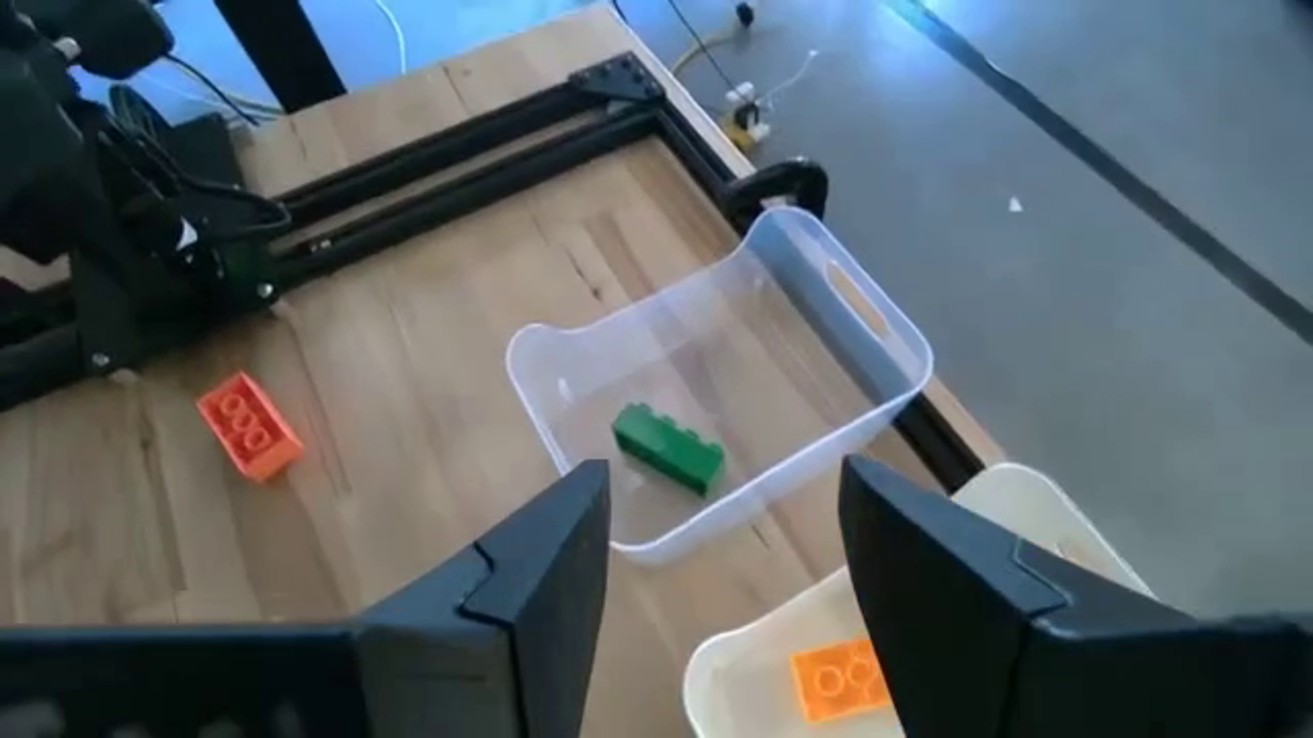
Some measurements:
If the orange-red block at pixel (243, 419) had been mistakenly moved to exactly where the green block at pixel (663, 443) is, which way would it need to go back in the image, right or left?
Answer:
left
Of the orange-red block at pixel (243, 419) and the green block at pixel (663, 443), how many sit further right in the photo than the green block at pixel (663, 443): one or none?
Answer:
none
